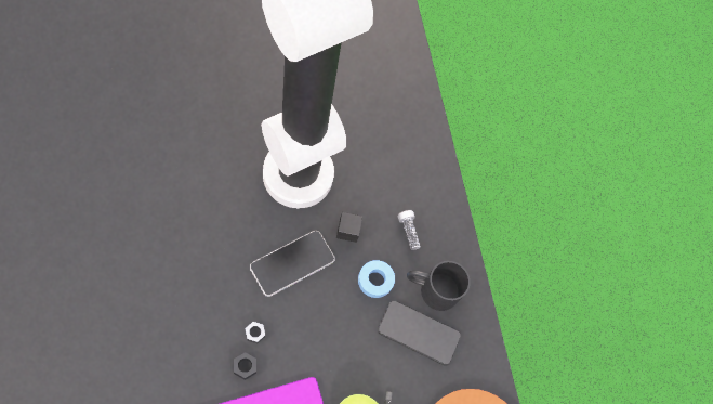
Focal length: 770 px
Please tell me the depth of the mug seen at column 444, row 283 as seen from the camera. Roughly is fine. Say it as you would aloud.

One hundred forty-four centimetres

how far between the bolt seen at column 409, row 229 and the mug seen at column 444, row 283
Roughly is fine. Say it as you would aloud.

Twelve centimetres

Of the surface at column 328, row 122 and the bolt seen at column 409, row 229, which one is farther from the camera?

The bolt seen at column 409, row 229

